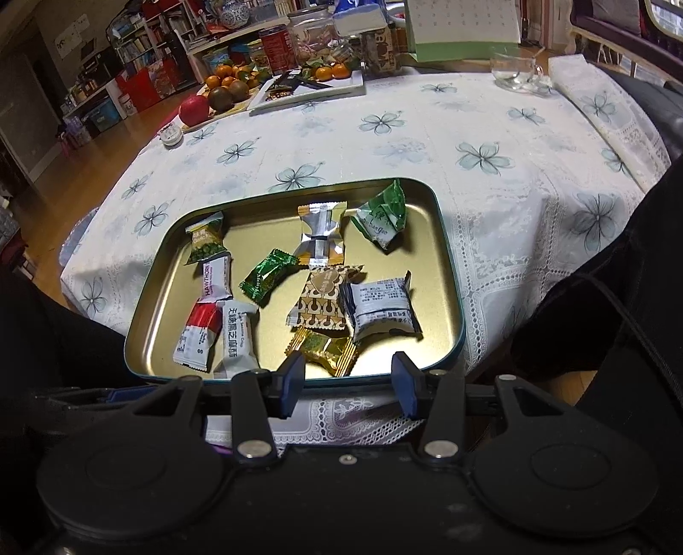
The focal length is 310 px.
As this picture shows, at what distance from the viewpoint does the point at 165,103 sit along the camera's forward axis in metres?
2.142

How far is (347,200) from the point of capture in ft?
1.114

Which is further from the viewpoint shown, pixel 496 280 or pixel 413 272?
pixel 413 272

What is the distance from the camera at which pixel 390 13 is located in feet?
1.812

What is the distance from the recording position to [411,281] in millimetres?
277

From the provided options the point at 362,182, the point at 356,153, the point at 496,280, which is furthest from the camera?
the point at 356,153

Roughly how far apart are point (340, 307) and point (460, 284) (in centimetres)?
11.7

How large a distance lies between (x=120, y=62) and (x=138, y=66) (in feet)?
0.928

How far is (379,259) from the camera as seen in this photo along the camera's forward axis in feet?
0.979

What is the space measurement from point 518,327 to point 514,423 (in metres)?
0.250

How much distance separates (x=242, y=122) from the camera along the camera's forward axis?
580 mm

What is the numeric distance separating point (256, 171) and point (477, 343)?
38.0 centimetres

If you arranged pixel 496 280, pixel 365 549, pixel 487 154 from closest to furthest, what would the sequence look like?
pixel 365 549 < pixel 496 280 < pixel 487 154

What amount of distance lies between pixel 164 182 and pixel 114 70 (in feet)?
10.624

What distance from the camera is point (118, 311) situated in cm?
39.0

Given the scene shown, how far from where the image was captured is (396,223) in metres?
0.285

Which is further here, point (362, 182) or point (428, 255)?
point (362, 182)

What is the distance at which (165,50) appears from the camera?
2.014 meters

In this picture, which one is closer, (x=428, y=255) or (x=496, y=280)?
(x=496, y=280)

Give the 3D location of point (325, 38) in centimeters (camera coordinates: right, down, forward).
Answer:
(-6.7, -67.4, 70.0)

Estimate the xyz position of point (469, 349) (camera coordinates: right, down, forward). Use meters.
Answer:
(0.095, 0.055, 0.238)

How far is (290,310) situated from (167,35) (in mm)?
3205

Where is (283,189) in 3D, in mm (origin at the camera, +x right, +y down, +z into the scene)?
(-86, -118, 398)
